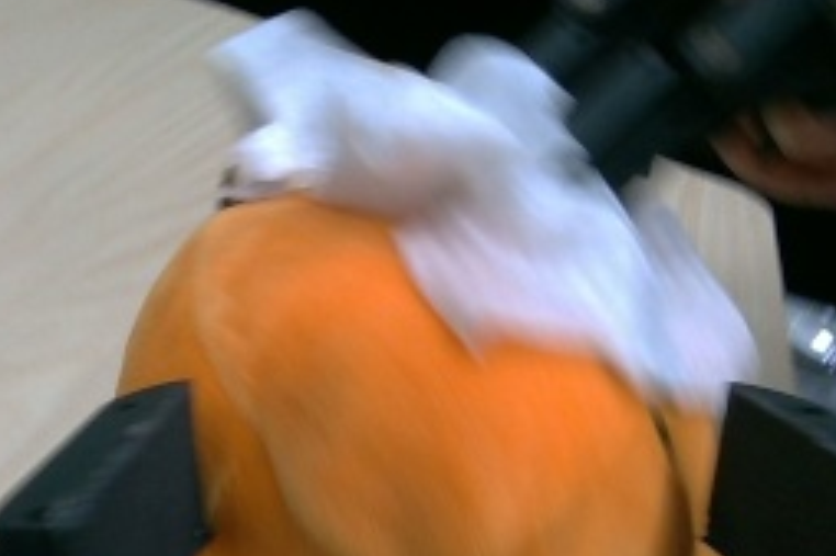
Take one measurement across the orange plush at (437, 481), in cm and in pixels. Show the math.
Physical size: about 6.8 cm
Edges: (205, 481), (709, 481)
Size in the image = 709 - 205 = 504 px
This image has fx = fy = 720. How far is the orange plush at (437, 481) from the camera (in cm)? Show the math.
Depth = focal length * physical size / size in the image = 720 * 6.8 / 504 = 9.7 cm
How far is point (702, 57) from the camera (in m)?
0.122
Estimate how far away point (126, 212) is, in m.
0.275
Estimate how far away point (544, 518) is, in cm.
9.9
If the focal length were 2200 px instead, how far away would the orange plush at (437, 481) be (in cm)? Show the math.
Depth = focal length * physical size / size in the image = 2200 * 6.8 / 504 = 29.7 cm
